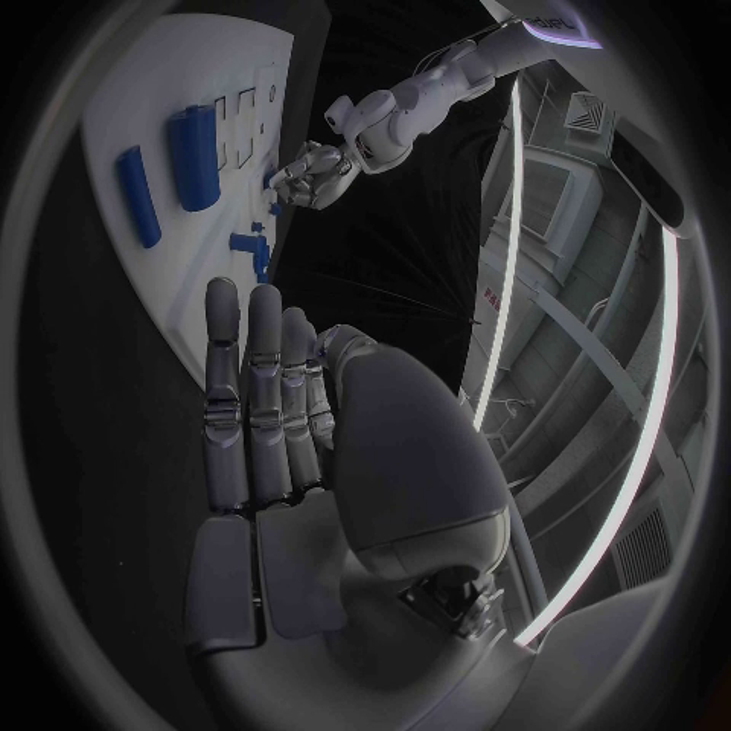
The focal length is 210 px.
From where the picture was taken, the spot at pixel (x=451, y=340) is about 136 cm away.
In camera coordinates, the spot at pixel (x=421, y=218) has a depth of 101 cm.
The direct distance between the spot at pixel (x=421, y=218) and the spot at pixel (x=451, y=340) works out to 69 cm.
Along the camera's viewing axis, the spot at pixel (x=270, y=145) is 27 cm out.
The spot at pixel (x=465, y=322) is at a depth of 135 cm.
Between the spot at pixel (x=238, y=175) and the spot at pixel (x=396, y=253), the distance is 100 cm.
